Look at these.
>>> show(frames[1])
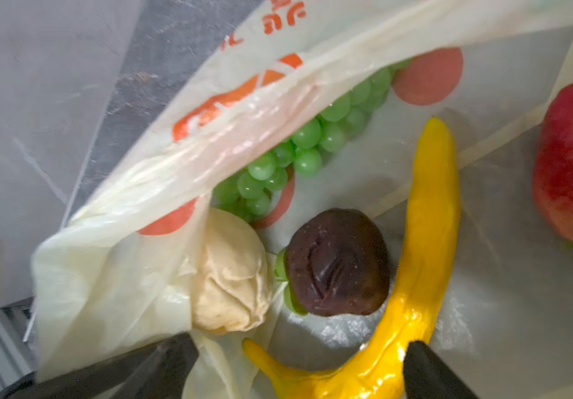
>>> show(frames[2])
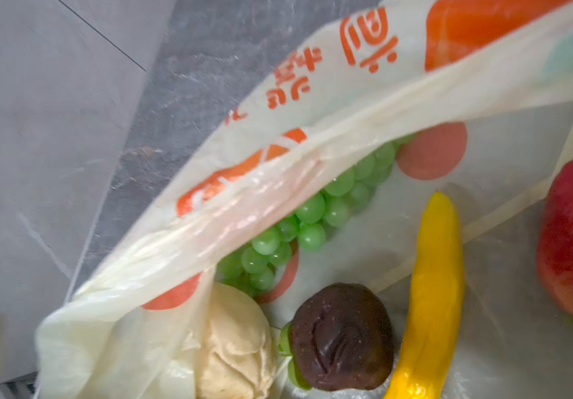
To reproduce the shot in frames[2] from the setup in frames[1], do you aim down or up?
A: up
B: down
A
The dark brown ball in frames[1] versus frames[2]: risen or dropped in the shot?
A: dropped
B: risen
B
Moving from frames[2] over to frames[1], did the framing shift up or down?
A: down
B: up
A
